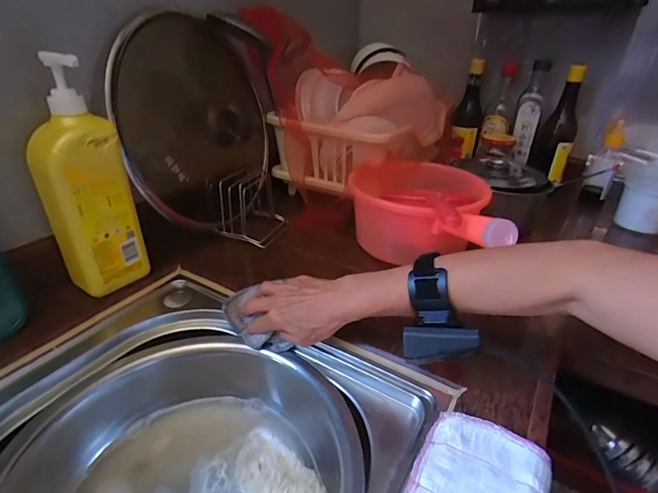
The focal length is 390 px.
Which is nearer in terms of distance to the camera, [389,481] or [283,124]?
[389,481]

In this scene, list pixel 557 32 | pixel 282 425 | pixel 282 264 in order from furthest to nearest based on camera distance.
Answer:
1. pixel 557 32
2. pixel 282 264
3. pixel 282 425

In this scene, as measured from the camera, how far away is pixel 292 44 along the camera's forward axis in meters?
0.764

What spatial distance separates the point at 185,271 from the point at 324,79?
48.4 centimetres

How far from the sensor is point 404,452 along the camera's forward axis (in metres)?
0.364

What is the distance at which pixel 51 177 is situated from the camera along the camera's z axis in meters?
0.423

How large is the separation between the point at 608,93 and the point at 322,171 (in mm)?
887

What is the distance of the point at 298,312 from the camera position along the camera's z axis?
0.418 m

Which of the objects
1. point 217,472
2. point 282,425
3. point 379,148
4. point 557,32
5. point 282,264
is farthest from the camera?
point 557,32

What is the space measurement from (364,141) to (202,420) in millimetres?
494

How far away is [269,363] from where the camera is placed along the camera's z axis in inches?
18.38

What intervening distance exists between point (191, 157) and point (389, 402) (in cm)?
56.4

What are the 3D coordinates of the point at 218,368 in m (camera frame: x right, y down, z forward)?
(-0.134, 0.148, 0.466)

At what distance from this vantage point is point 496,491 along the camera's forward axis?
29.9 centimetres

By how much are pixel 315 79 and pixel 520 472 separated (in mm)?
730

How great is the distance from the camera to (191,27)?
0.612 metres

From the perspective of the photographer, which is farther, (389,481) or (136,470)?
(136,470)

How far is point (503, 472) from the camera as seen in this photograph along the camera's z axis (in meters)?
0.313

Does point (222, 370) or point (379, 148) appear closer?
point (222, 370)

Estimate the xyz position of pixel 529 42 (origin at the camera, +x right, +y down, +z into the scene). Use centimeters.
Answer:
(51.7, -52.6, 99.4)

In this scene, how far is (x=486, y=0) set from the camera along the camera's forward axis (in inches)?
29.63

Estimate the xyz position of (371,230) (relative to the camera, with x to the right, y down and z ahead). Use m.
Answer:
(0.063, -0.024, 0.572)

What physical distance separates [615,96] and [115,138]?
1.252 meters
